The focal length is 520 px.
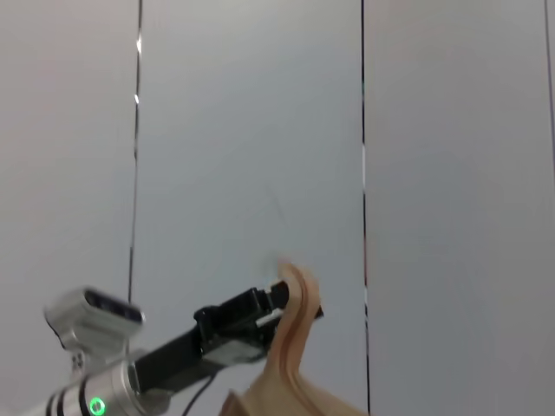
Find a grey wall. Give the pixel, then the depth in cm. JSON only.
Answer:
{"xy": [261, 130], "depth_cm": 89.6}

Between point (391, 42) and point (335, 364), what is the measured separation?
22.23 inches

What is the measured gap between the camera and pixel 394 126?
0.908 metres

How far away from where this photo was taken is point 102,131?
31.69 inches

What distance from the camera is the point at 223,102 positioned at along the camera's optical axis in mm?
877

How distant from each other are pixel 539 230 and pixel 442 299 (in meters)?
0.180

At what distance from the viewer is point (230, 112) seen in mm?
879

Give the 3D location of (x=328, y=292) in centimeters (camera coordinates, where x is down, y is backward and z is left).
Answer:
(14.4, -90.6, -7.7)

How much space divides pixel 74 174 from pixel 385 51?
56.2cm

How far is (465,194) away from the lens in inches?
30.99

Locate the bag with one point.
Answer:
(290, 355)

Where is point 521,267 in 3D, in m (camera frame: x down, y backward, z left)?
(0.080, -0.726, -0.326)

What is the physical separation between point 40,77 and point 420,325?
692 millimetres

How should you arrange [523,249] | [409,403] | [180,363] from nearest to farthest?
1. [180,363]
2. [523,249]
3. [409,403]

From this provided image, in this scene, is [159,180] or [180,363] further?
[159,180]

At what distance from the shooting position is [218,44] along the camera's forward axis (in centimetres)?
88.4

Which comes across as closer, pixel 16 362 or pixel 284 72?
pixel 16 362

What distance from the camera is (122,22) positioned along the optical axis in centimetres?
82.9

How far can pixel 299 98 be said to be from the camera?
3.044ft
